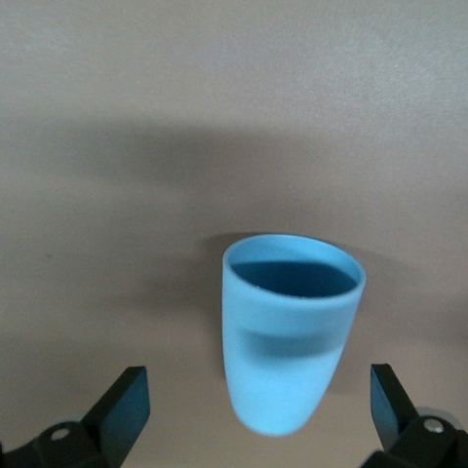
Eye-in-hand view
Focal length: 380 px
the cup near 288,341 horizontal side vs hand - Right
the cup near 288,341 offset from the fingertips along pointing direction - 32 mm
